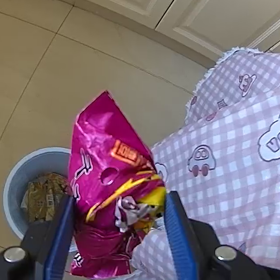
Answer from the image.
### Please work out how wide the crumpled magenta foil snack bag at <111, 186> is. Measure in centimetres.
4.3

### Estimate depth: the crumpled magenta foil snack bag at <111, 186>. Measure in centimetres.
11.1

